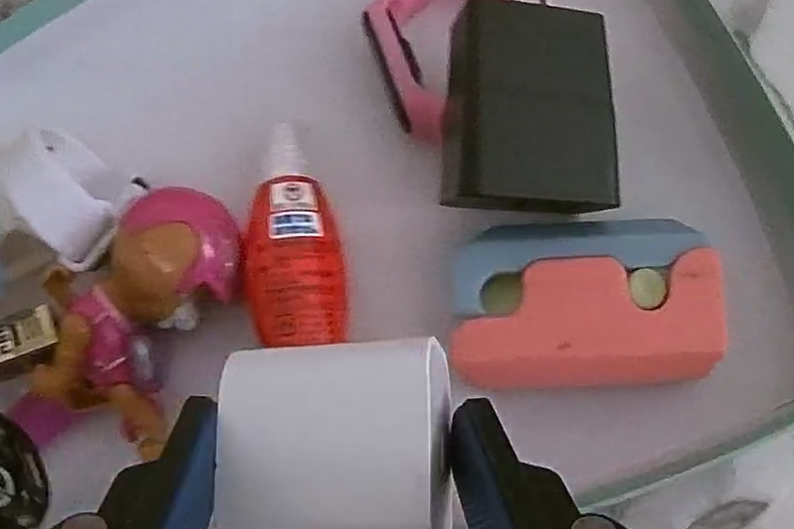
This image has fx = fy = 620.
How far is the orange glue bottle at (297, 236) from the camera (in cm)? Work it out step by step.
Physical size ≈ 2.7 cm
Edge pixels: (242, 241), (340, 233)
Size in pixels = √((340 − 242)² + (241 − 233)²) = 98 px
Distance from the camera = focal length × physical size ÷ size in pixels = 620 × 2.7 ÷ 98 = 17.1 cm
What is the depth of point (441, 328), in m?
0.168
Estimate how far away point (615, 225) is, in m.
0.145
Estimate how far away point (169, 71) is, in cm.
22.8
